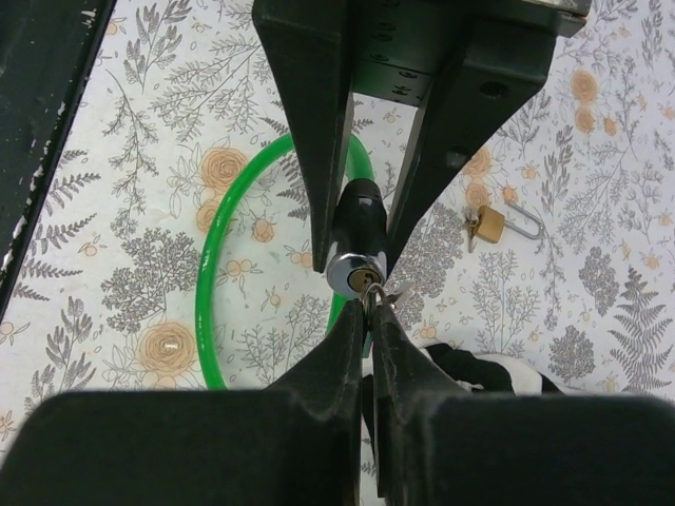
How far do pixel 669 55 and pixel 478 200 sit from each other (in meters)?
0.362

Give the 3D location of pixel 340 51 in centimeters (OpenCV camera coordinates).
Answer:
(0.1, -4.9, 11.1)

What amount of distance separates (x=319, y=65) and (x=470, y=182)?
13.98 inches

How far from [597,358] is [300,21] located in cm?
49.2

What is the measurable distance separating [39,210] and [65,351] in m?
0.103

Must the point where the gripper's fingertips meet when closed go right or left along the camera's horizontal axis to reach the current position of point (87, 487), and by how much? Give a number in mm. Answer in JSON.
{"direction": "left", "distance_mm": 28}

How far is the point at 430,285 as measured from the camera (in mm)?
420

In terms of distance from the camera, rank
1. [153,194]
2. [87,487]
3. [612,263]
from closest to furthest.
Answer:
[87,487] < [153,194] < [612,263]

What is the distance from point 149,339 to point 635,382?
0.495 meters

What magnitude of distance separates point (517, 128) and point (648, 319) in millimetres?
268

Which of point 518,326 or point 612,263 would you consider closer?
point 518,326

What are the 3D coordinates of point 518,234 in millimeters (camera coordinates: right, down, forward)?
(186, -19, 454)

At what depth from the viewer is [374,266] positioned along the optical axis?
6.21 inches

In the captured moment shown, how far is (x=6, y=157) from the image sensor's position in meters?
0.339

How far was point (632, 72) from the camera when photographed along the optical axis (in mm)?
526

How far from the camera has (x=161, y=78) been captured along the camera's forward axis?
14.75 inches

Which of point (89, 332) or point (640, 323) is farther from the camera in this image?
point (640, 323)

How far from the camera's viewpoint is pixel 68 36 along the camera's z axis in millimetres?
358

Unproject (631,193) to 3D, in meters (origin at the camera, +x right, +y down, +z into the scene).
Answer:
(0.343, -0.070, 0.505)

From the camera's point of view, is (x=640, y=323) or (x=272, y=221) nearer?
(x=272, y=221)

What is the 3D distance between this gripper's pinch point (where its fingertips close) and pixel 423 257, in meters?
0.282

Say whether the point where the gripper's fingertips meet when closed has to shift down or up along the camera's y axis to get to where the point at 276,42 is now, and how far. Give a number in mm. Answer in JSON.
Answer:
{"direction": "up", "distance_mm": 71}

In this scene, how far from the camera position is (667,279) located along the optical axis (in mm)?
507

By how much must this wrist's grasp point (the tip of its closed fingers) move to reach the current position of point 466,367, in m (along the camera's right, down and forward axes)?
(0.097, 0.075, 0.223)

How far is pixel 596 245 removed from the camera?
482 mm

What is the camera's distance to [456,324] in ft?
1.390

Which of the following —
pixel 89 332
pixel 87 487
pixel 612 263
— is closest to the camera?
pixel 87 487
